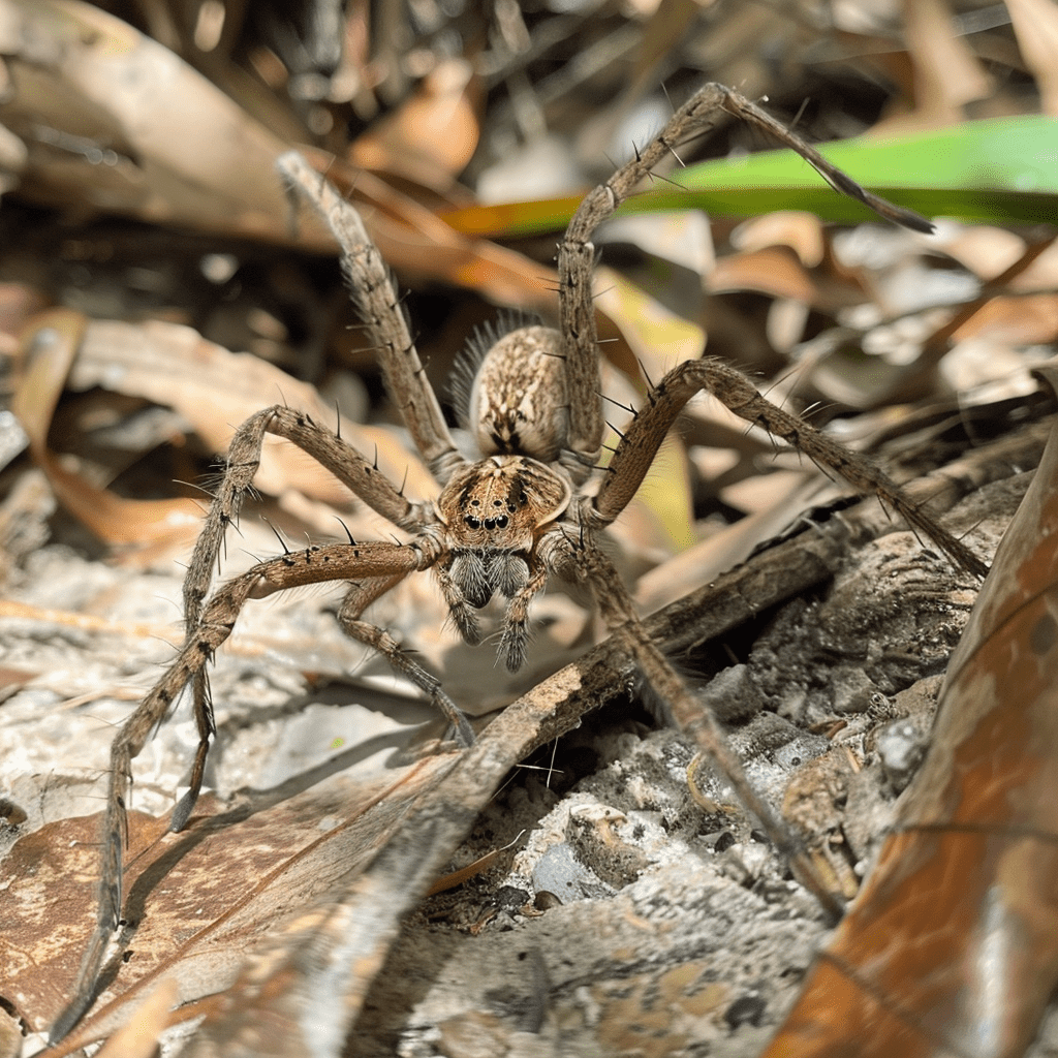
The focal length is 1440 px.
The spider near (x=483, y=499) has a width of 74 mm.
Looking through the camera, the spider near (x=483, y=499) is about 116 mm away.
